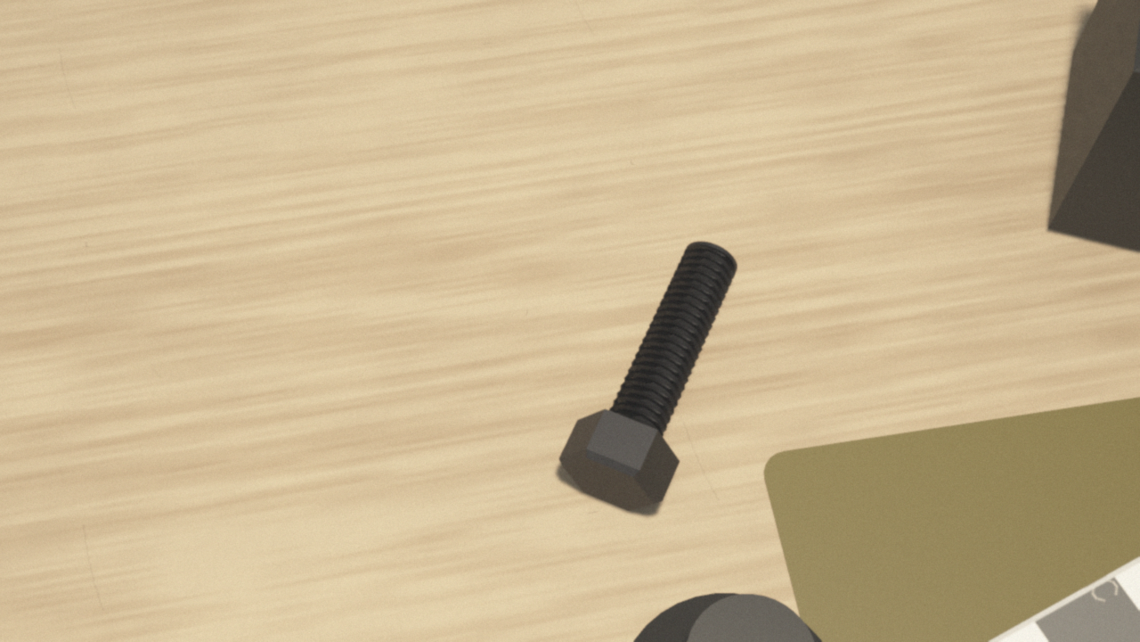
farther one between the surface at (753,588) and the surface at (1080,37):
the surface at (1080,37)
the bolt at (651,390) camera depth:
19.6 inches
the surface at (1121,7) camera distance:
20.7 inches
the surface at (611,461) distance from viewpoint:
18.8 inches
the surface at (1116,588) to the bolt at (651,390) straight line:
11.6 inches
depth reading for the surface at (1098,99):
20.7 inches
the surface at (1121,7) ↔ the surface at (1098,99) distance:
1.3 inches
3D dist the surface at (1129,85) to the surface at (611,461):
8.0 inches
